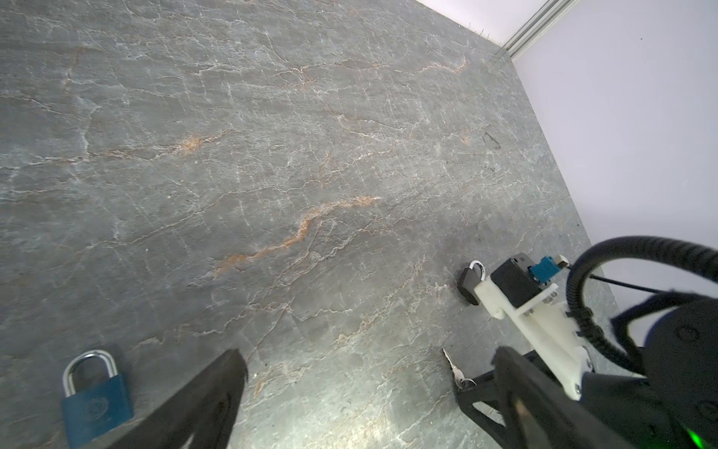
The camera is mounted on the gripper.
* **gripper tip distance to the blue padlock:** 6.2 inches
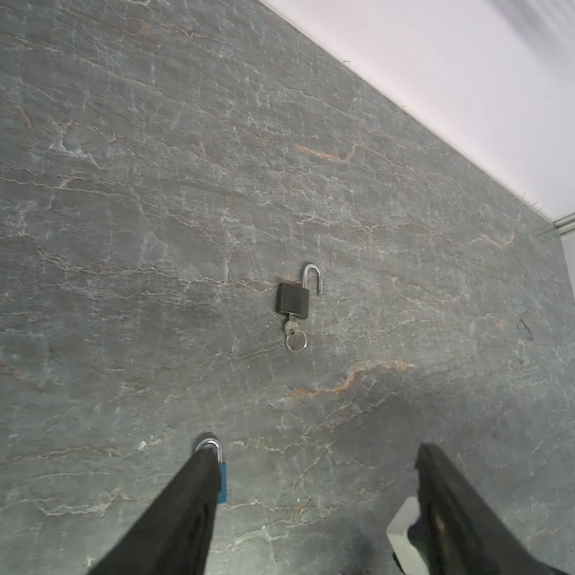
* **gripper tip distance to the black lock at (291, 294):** 8.9 inches
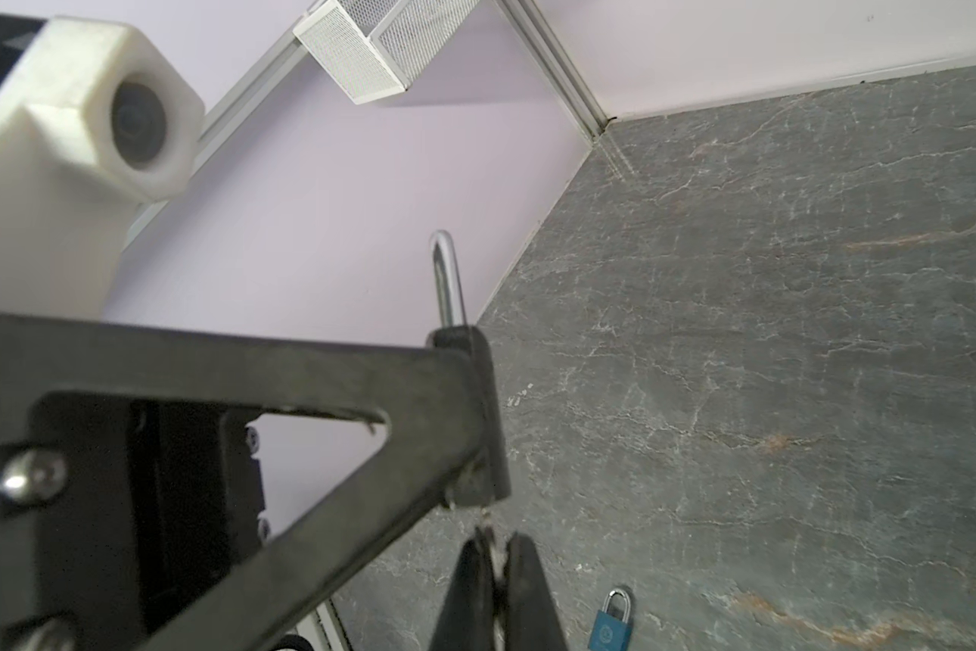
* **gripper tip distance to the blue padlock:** 12.7 inches
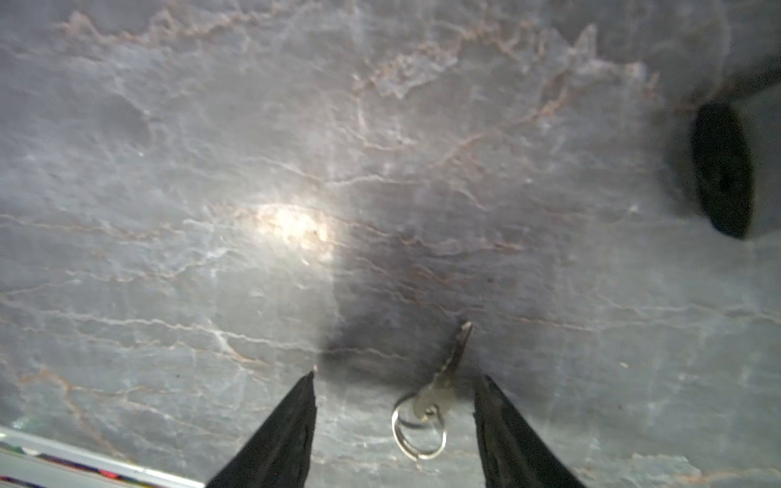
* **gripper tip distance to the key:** 0.7 inches
